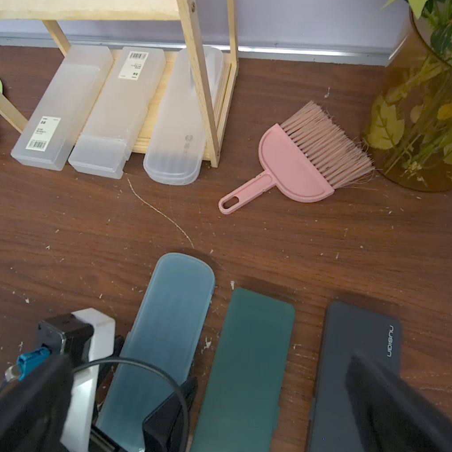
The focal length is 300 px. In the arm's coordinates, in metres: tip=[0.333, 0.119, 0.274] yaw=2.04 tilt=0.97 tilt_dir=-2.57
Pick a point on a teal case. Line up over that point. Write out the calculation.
Teal case: pixel (238, 418)
Spot straight below the gripper: (234, 377)
Offset right in the picture: about 0.002 m
Offset up in the picture: about -0.031 m
Picture right, in the arm's axes = (cos(yaw), sin(yaw)) = (cos(2.04), sin(2.04)) = (-0.452, 0.892)
Picture up, in the arm's axes = (-sin(yaw), cos(yaw)) = (-0.892, -0.452)
Move = offset right * picture right + offset up * picture up = 0.002 * (-0.452, 0.892) + (-0.031) * (-0.892, -0.452) = (0.027, 0.016) m
Target = tip + move = (0.333, 0.119) + (0.027, 0.016) = (0.360, 0.135) m
Distance to move = sqrt(0.027^2 + 0.016^2) = 0.031 m
Lined up already (within 0.02 m)? 0.031 >= 0.02, so no
